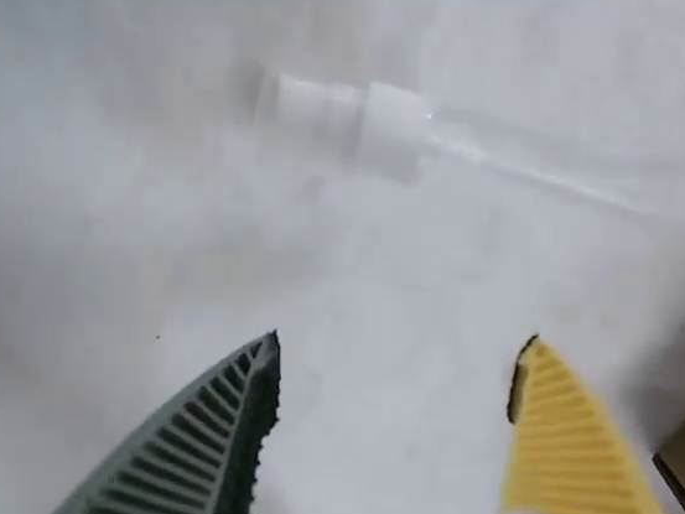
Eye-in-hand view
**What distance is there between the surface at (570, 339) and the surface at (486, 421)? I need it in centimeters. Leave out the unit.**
4.0

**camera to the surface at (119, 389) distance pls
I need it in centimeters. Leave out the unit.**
18.0

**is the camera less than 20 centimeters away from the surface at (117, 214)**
Yes

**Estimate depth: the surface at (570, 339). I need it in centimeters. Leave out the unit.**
18.5

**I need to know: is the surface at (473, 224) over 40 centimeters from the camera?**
No

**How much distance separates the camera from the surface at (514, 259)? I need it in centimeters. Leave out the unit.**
17.4

